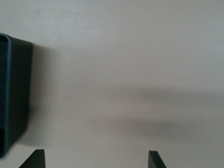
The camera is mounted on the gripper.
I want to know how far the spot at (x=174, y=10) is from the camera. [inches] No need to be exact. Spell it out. fifteen inches
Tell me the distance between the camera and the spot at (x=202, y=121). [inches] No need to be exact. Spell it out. sixteen inches
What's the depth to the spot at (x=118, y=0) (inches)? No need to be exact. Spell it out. fifteen inches
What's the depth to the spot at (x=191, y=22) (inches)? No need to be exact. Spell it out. fifteen inches
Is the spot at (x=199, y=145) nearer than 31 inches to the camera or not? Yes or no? yes
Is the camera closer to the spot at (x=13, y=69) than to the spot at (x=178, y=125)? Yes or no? yes
